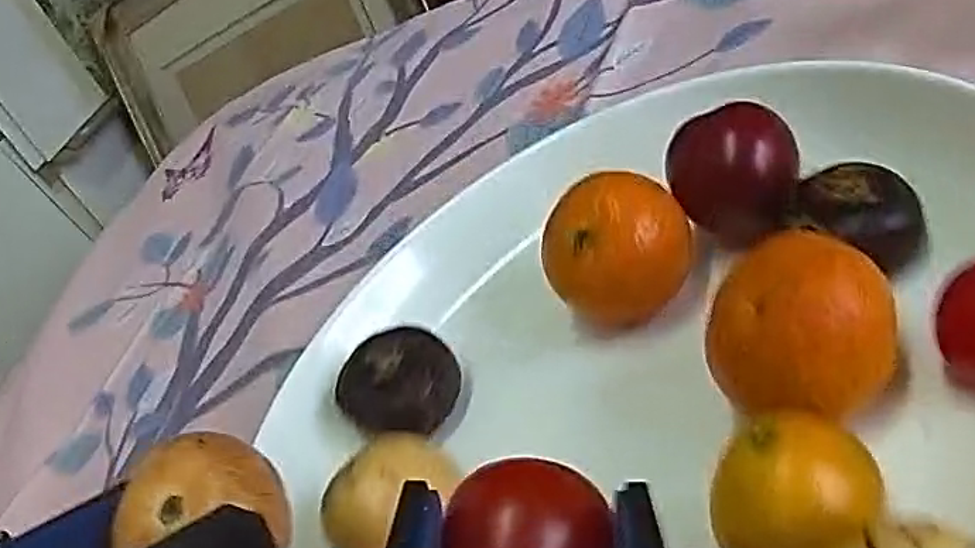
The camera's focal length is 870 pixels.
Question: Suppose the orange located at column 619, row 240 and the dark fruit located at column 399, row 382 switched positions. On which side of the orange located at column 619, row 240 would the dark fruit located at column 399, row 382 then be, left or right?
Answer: Right.

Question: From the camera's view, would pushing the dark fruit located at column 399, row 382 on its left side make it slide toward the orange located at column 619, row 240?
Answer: Yes.

